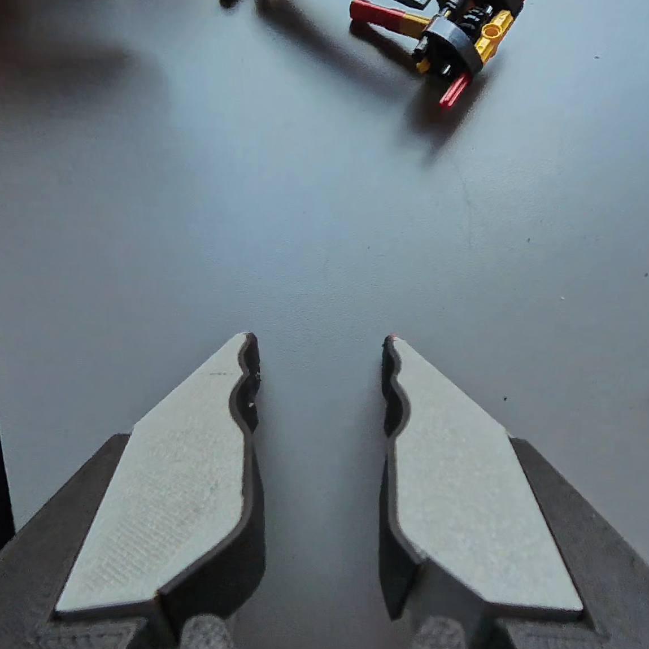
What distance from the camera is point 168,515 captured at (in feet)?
0.233

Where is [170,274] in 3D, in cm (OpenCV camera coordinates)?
(-5.6, -1.6, 16.8)

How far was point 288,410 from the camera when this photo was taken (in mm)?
148

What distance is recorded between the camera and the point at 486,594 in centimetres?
6.0

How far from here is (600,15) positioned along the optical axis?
215mm

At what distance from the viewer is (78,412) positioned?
0.148 m

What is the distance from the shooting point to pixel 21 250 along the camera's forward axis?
0.171 meters

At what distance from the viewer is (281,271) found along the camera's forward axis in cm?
16.8

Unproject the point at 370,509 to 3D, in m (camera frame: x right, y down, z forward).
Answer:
(0.014, 0.059, 0.136)

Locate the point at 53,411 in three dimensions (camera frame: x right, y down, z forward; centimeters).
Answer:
(-9.1, 3.1, 14.8)

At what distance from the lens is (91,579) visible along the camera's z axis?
0.199 ft

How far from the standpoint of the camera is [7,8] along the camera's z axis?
0.216 m
